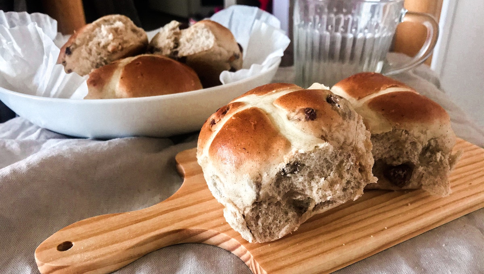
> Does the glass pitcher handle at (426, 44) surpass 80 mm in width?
no
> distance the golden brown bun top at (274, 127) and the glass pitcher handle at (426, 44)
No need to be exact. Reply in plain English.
218 mm or so.
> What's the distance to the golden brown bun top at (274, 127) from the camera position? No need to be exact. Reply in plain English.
Approximately 202 mm.
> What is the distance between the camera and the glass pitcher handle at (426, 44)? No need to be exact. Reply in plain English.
It's about 354 mm away.
